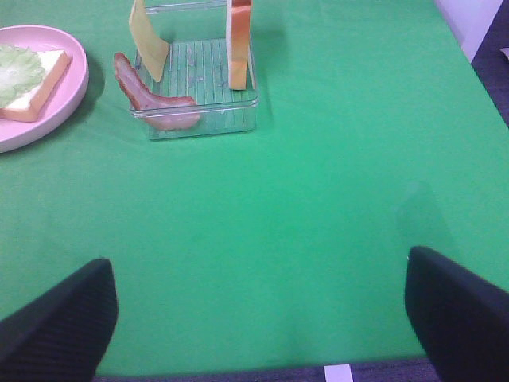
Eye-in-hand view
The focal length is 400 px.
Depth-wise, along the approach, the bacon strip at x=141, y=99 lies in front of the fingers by 32.1 centimeters.
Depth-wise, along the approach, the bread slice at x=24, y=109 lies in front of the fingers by 34.0 centimeters.
